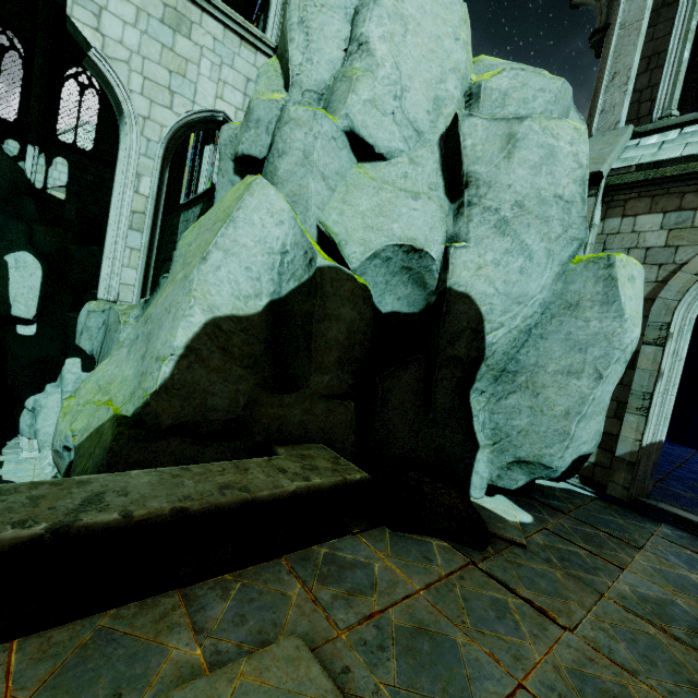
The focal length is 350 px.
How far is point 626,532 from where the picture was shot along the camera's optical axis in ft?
17.3

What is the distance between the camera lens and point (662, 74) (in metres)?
7.24

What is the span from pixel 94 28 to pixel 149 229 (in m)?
3.86

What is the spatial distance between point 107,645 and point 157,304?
347cm

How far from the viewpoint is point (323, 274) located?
448cm

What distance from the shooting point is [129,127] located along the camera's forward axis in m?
7.64

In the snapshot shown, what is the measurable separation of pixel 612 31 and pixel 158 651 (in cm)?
1296

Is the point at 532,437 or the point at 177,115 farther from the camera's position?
the point at 177,115

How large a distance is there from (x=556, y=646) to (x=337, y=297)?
4.02 m

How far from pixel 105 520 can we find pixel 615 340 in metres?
5.84

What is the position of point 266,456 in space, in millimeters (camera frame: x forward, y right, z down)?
(4102, -968, 1263)

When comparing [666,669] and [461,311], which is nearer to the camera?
[666,669]

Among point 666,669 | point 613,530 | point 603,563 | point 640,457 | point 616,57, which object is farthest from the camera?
point 616,57

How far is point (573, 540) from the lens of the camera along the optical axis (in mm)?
4750

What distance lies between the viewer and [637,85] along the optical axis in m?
7.68

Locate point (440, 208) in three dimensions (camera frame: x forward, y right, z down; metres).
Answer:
(5.01, 1.31, -2.01)

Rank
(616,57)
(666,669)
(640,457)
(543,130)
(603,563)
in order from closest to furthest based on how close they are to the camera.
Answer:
(666,669), (603,563), (543,130), (640,457), (616,57)

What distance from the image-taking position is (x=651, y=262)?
6.60 meters

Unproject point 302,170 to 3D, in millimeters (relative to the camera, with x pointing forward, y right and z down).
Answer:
(4617, -613, -2359)

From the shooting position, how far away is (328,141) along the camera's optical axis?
184 inches

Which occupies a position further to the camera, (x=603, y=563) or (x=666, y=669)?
(x=603, y=563)

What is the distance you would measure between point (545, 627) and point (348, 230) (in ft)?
15.7

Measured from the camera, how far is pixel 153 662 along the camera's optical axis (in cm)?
214
